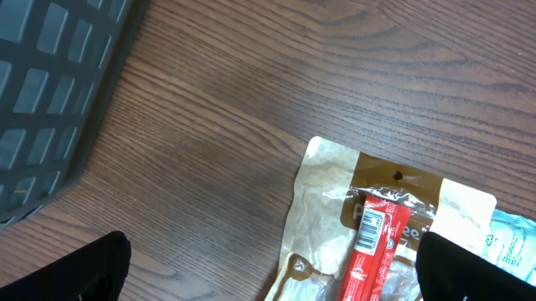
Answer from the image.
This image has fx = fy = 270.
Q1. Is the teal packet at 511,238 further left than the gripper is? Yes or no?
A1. no

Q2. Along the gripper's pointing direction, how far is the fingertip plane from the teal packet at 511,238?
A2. About 0.09 m along the axis.

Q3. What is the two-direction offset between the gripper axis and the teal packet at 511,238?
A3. It's 0.19 m to the right and 0.09 m down in the gripper's frame.

